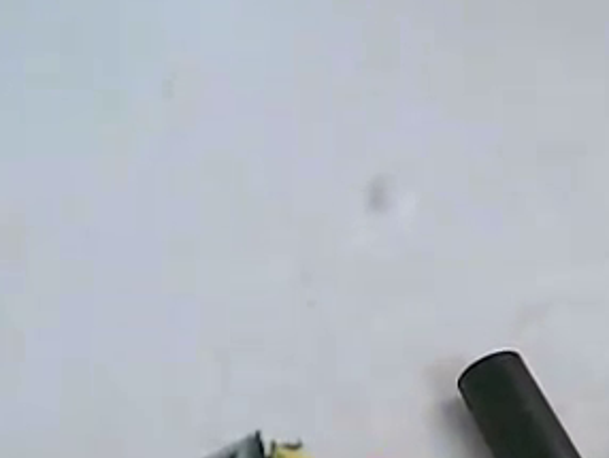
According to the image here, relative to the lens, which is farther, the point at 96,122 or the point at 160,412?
the point at 96,122

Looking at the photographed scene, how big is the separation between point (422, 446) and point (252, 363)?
0.050m

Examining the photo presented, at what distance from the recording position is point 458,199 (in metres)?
0.307

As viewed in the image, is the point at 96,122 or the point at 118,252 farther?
the point at 96,122

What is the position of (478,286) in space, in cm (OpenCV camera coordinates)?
(5.1, 1.7, 28.0)

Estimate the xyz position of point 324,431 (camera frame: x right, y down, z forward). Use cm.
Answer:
(0.5, 5.1, 24.1)

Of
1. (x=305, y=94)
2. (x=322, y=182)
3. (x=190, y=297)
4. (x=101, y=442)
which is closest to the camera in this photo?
(x=101, y=442)

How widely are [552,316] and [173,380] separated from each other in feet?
0.359

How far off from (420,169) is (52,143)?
118 mm

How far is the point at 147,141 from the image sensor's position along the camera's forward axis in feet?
1.026

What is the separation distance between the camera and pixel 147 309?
0.865 ft

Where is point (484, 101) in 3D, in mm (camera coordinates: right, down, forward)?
(65, -46, 344)

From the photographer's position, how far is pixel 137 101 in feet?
1.074

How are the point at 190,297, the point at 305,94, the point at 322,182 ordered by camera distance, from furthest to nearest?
the point at 305,94
the point at 322,182
the point at 190,297

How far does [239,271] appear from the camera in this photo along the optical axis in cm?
27.7

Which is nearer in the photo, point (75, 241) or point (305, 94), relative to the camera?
point (75, 241)

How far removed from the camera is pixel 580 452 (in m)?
0.231

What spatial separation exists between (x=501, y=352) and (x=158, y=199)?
0.379 ft

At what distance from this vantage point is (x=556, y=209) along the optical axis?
306 mm

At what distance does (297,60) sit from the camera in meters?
0.352

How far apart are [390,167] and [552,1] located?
0.132 meters

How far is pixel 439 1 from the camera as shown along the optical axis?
389mm

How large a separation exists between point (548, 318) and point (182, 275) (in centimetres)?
10.6
